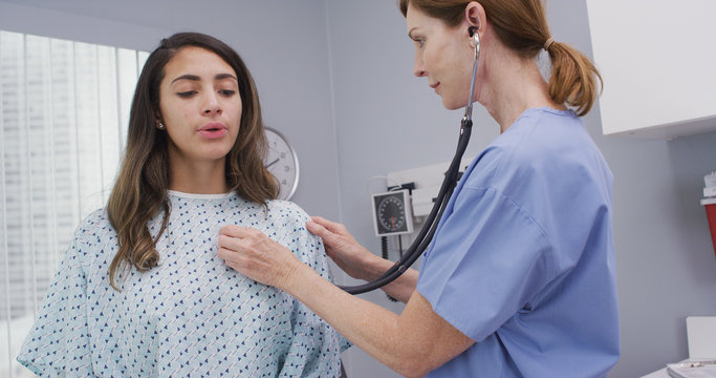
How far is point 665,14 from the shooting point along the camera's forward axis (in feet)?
4.28

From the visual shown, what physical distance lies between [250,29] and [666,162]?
1868mm

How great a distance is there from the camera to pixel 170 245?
113 cm

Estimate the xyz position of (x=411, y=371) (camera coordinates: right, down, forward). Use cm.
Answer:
(8, 29, 85)

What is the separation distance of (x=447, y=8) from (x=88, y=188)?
162cm

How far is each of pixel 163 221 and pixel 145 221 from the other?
0.04 m

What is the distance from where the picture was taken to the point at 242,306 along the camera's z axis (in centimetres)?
109

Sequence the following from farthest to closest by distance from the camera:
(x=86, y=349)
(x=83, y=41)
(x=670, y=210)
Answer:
(x=83, y=41) > (x=670, y=210) > (x=86, y=349)

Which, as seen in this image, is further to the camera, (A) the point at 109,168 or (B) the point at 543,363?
(A) the point at 109,168

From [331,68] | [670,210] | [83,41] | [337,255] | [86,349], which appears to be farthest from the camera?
[331,68]

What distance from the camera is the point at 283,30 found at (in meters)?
2.73

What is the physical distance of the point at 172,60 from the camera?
1.17 meters

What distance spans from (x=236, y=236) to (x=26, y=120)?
1254 mm

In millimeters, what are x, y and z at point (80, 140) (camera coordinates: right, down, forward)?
(-1036, -182, 2016)

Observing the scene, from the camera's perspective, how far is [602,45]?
1.43 meters

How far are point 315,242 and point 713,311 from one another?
3.77ft

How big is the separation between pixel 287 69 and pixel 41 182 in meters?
1.25

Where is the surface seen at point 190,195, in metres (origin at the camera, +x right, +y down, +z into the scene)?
(-0.37, 0.02, 1.21)

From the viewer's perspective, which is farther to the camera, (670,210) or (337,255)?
(670,210)

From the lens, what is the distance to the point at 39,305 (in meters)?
1.86

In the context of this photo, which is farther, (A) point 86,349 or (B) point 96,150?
(B) point 96,150

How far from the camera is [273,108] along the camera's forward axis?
2.60m

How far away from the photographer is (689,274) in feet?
5.13
